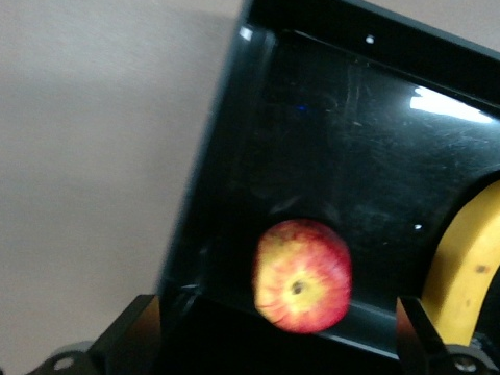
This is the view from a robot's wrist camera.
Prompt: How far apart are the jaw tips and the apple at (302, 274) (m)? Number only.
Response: 0.091

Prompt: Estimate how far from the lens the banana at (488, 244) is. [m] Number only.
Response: 0.276

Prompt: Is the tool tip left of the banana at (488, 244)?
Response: Yep.

